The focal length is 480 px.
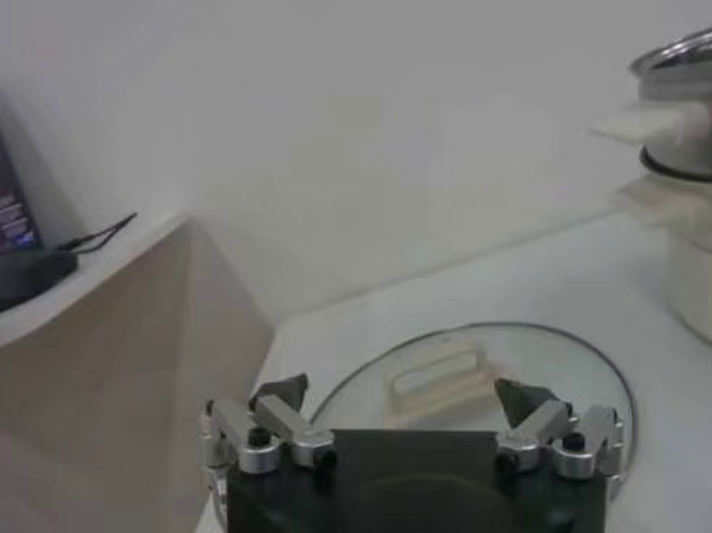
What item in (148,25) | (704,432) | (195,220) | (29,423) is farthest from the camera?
(29,423)

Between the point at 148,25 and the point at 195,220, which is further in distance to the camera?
the point at 195,220

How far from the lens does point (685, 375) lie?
348 millimetres

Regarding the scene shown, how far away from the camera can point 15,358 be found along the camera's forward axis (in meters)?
0.79

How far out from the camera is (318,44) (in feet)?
1.97

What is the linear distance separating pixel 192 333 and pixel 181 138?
0.30m

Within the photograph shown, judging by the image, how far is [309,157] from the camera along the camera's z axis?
65.0cm

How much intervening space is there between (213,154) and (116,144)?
0.13m

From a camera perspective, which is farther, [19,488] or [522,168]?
[19,488]

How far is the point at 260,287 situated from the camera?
2.368ft

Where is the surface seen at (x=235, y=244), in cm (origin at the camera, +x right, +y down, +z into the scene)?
(-17.3, -3.2, 70.0)

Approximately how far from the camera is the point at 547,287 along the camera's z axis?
533 mm

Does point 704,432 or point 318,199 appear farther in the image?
point 318,199

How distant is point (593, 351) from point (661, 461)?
0.13m

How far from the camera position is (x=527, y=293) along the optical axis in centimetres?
53.9

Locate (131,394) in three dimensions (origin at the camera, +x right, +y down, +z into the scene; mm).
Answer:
(-367, 210, 801)

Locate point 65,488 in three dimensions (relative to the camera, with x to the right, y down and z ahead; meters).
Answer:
(-0.520, 0.399, 0.881)

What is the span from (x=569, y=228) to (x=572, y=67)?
0.21 meters

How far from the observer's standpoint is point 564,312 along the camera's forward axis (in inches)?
18.80

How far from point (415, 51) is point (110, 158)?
0.43 metres

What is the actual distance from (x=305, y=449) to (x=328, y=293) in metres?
0.57

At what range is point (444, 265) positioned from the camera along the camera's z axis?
688 millimetres

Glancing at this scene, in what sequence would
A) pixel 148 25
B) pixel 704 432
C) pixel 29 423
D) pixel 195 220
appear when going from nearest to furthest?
pixel 704 432 < pixel 148 25 < pixel 195 220 < pixel 29 423
